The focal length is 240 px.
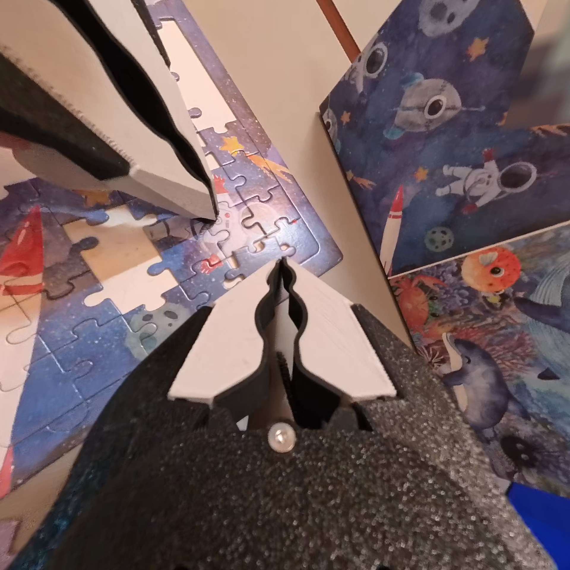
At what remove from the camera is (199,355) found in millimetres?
75

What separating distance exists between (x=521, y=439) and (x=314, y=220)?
7.54 inches

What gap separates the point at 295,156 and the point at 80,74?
0.138 metres

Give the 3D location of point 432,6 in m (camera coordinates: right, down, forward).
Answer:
(0.079, -0.150, 0.128)

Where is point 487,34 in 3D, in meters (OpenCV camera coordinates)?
(0.099, -0.122, 0.117)

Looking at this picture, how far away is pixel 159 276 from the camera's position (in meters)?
0.134

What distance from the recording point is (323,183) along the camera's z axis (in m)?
0.186

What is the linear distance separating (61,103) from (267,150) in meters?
0.131

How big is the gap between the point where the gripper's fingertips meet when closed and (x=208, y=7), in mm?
202

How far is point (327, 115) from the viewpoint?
19.0 cm

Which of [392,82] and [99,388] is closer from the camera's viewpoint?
[99,388]

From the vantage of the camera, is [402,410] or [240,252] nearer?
[402,410]

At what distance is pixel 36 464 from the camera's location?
10.3 cm

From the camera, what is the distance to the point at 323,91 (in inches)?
8.06

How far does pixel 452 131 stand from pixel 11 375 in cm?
25.2

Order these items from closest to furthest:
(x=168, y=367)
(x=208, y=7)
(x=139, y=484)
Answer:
(x=139, y=484)
(x=168, y=367)
(x=208, y=7)

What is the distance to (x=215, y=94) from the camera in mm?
168

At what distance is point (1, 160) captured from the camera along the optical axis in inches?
4.65

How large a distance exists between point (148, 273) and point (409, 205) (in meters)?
0.170

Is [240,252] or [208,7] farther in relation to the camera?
[208,7]

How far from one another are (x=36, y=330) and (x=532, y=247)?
247 millimetres

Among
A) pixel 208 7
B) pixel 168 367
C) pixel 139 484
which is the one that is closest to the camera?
pixel 139 484

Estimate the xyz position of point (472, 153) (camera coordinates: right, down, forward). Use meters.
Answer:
(0.103, -0.073, 0.132)

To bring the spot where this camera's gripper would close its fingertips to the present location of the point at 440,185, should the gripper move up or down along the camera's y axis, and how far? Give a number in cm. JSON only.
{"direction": "up", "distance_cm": 4.6}

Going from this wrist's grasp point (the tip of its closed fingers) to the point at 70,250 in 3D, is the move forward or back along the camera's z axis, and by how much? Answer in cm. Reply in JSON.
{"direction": "back", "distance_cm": 3.1}

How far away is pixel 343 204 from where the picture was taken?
18.9 cm

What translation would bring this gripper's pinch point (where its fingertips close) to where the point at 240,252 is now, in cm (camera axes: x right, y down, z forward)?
(-2.7, -0.6, 0.0)
